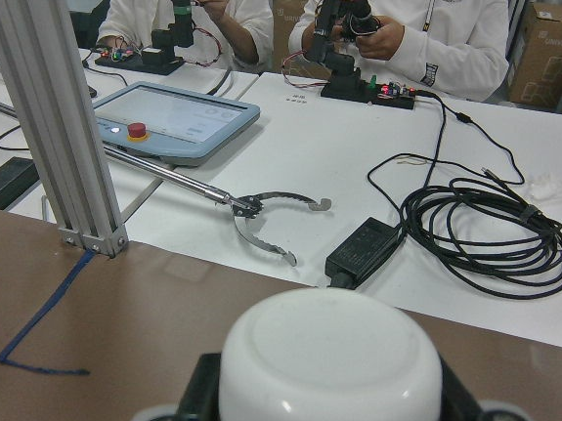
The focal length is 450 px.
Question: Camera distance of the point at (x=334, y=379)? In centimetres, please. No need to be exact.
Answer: 10 centimetres

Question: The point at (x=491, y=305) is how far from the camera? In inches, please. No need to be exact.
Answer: 21 inches

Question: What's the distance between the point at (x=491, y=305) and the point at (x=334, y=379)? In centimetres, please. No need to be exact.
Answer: 50 centimetres

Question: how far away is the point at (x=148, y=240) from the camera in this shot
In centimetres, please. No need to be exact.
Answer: 61 centimetres

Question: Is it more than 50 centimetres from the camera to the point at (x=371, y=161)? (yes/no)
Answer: Yes

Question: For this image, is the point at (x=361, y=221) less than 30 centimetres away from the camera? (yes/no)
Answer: No

